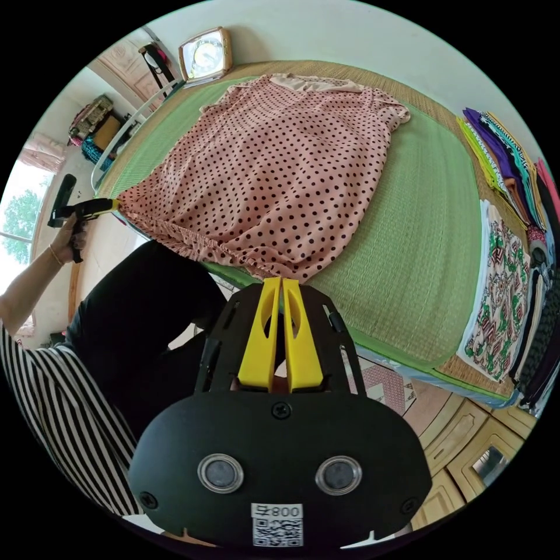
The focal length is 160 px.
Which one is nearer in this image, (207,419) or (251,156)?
(207,419)

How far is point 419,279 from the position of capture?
0.18m

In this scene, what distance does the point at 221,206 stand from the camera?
234 millimetres

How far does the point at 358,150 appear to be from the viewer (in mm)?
197

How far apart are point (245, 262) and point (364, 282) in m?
0.15

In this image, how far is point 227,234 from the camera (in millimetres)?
215

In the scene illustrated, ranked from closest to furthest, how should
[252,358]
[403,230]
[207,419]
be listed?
1. [207,419]
2. [252,358]
3. [403,230]

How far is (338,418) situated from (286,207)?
0.22 m

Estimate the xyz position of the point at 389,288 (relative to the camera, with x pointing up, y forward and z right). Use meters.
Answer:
(-0.006, 0.191, 0.143)

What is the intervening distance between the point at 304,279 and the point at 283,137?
0.25 metres

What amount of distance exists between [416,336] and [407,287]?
72 millimetres

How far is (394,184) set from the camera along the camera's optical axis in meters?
0.20

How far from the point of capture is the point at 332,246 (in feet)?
0.66

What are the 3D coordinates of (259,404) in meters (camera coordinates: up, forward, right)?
(-0.040, 0.046, -0.007)

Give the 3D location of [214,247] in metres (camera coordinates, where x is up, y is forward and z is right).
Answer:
(0.050, 0.209, -0.092)

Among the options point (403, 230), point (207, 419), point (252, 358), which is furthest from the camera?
point (403, 230)

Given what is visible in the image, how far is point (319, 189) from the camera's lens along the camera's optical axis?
0.20 meters

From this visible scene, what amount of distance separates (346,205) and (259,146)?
0.19 metres

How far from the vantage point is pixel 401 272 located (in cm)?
19.0

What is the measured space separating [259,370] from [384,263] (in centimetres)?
20.8

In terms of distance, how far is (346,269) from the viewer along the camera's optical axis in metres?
0.20

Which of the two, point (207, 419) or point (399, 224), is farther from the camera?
point (399, 224)

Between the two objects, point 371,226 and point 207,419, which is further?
point 371,226
